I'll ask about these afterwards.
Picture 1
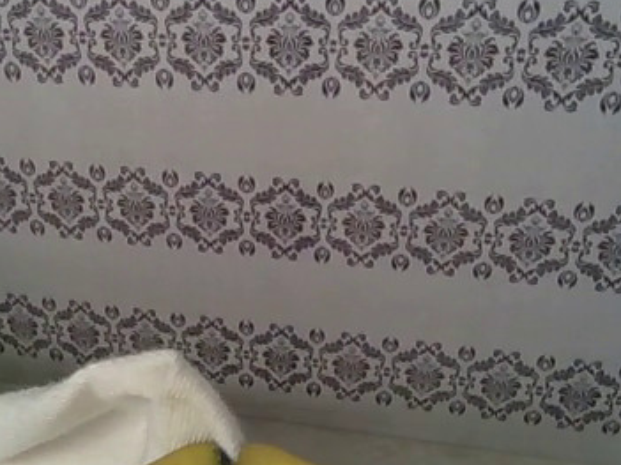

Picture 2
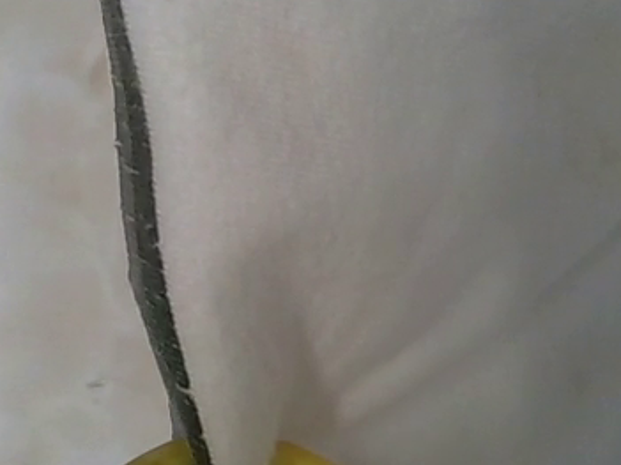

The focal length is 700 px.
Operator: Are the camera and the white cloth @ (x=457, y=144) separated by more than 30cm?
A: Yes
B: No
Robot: B
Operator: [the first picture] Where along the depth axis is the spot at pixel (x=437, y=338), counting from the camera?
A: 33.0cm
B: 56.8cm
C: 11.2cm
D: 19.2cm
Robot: B
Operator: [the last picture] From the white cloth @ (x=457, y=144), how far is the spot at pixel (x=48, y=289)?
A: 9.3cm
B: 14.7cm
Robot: A
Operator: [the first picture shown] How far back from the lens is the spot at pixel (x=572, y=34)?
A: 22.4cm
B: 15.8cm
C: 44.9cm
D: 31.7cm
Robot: C
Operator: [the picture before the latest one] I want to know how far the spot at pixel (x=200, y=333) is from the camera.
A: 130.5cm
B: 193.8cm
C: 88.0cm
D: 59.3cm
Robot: D
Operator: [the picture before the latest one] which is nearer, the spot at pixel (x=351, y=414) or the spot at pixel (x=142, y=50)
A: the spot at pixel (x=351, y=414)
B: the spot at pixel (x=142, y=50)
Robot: B
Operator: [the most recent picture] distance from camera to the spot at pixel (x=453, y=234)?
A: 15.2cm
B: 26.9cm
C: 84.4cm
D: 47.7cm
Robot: A
